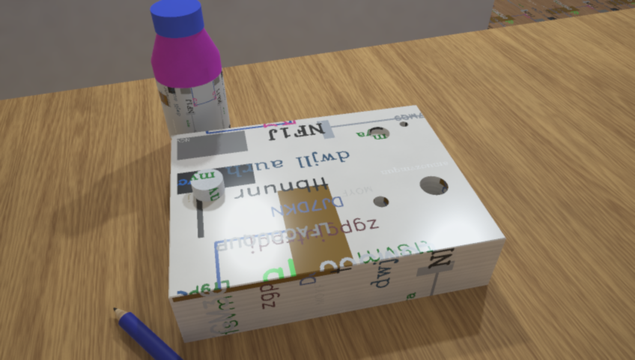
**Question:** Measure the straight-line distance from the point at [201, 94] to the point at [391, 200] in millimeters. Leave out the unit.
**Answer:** 141

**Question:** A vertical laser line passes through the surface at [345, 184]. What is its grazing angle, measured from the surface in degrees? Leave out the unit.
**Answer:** 90

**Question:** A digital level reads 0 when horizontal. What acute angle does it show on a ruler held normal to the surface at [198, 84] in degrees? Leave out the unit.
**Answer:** 1

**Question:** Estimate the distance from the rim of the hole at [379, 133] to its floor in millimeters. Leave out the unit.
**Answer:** 4

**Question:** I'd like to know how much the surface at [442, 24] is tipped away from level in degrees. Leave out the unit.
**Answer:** 90

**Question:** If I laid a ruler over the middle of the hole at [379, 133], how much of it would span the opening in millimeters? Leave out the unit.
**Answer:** 14

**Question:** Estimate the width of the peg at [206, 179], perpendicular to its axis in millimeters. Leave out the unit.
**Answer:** 17

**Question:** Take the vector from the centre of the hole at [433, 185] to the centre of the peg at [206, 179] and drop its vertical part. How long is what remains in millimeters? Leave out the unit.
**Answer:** 126

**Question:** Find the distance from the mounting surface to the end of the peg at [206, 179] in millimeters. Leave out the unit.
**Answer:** 9

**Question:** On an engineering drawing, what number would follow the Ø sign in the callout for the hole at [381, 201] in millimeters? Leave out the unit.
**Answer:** 9

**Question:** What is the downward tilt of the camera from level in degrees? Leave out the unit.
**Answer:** 42

